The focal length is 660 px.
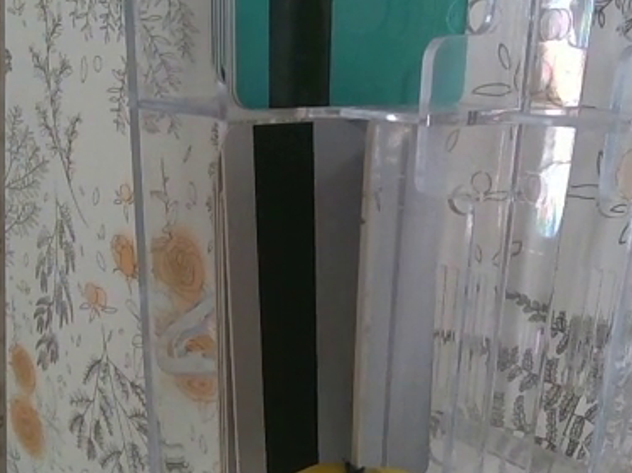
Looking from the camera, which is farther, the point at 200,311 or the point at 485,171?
the point at 200,311

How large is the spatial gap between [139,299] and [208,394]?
5.4 centimetres

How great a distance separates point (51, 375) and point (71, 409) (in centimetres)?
2.4

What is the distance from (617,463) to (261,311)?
0.435 ft

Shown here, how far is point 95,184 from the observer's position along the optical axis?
1.007 feet

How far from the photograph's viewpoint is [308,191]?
0.09m

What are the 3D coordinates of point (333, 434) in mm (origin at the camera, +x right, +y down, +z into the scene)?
(3, 29, 95)

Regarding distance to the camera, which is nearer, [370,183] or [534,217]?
[370,183]

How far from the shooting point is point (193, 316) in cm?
28.0

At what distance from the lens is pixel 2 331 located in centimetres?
44.9

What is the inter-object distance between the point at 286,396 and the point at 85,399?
293 mm

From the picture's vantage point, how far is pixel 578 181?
16.7cm

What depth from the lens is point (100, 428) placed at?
349 millimetres

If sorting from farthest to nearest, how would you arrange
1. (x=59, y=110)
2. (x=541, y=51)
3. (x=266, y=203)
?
(x=59, y=110) > (x=541, y=51) > (x=266, y=203)

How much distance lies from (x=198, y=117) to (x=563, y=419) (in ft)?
0.55

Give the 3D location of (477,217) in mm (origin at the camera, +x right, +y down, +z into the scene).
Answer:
(46, -5, 187)

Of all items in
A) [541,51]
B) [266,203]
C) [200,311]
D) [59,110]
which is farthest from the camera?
[59,110]

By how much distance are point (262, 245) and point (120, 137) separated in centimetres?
21.5

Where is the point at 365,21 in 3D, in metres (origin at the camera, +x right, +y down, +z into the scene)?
(0.009, -0.037, 0.114)

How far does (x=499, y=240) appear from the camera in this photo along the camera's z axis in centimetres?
18.4

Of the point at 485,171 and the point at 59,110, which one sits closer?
the point at 485,171

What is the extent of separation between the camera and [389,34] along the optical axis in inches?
4.62

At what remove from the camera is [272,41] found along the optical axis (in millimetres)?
104
